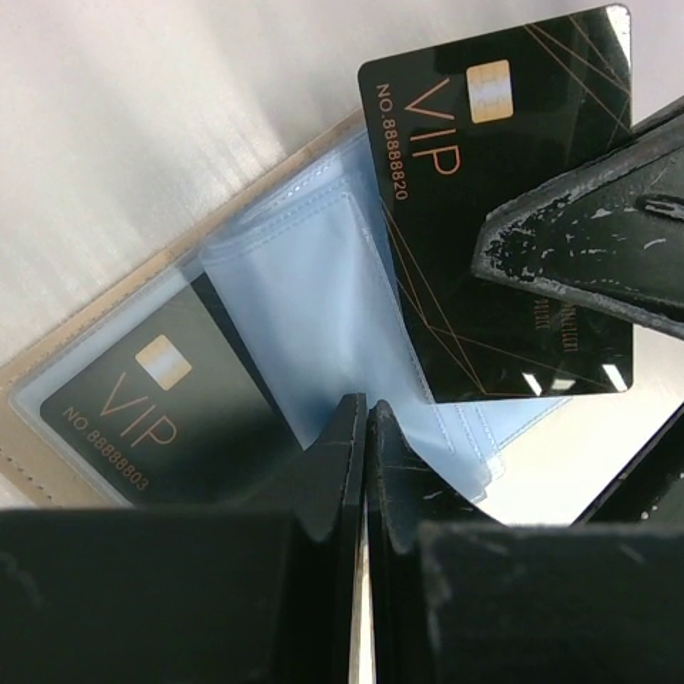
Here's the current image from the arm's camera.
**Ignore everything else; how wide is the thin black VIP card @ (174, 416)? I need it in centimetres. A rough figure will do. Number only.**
4

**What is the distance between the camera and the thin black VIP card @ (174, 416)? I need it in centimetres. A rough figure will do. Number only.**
13

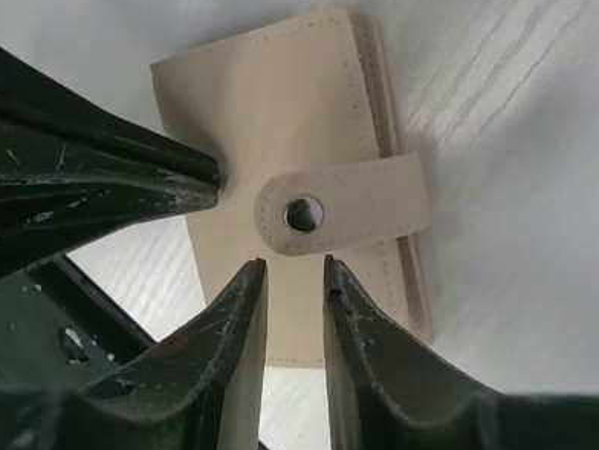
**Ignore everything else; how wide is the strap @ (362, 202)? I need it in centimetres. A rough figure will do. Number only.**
2

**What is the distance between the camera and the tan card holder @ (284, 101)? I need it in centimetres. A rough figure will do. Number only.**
17

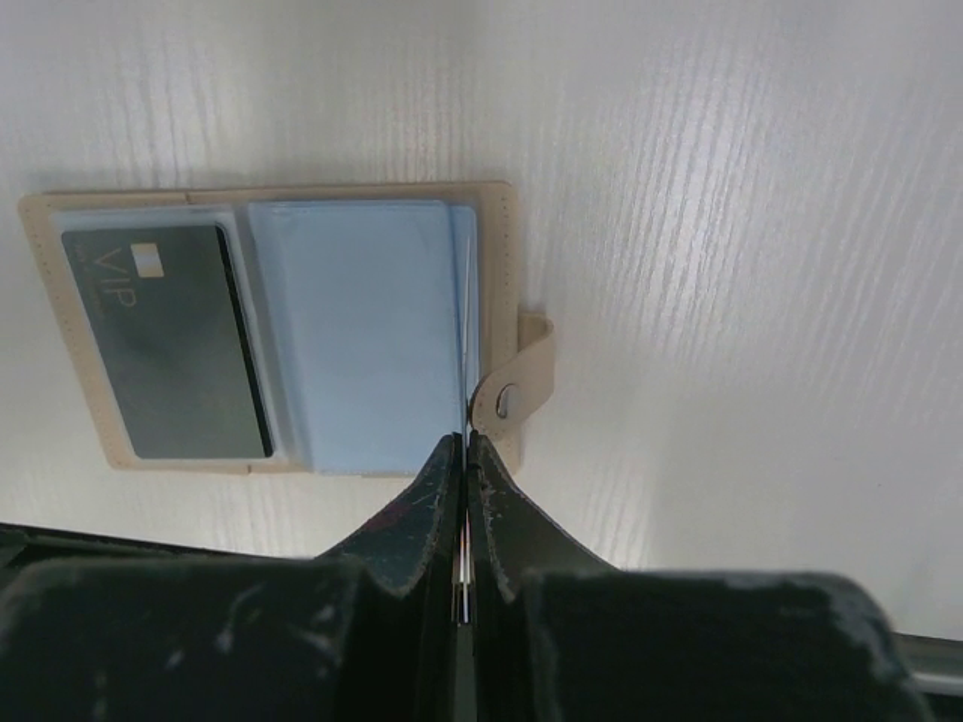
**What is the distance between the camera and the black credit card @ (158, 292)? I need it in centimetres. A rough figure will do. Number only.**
19

